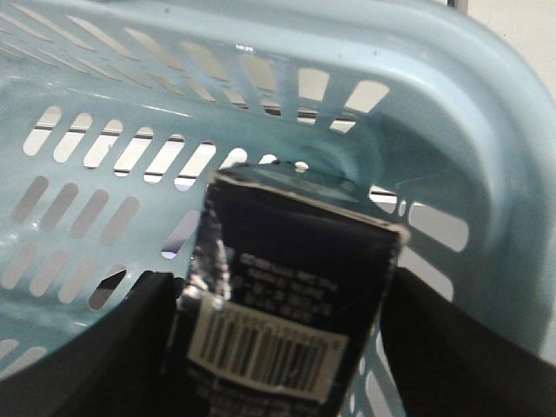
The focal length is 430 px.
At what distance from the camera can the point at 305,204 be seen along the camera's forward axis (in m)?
0.09

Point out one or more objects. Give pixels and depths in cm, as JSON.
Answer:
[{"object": "basket", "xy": [453, 113], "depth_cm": 9.9}, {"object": "cookies", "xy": [287, 277], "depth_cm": 8.7}]

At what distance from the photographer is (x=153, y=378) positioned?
0.313 ft

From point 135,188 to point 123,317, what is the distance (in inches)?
6.75

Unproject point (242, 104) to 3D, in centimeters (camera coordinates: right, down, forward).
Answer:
(-1.7, -4.5, 21.1)

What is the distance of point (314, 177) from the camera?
0.21m

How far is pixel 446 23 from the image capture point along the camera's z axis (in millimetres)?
86

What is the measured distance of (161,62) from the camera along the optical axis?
0.503 ft

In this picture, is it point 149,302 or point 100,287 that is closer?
point 149,302

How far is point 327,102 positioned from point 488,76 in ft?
0.22

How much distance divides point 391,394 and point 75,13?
20.6 cm

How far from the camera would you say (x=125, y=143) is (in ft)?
0.81

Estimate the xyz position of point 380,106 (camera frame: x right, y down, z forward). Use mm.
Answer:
(32, -27, 132)

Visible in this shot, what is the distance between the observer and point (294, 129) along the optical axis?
0.22 metres

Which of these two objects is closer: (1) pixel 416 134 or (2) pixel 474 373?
(2) pixel 474 373

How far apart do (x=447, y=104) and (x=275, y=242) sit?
51mm

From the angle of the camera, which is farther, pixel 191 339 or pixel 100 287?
pixel 100 287

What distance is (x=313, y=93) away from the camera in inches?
6.02
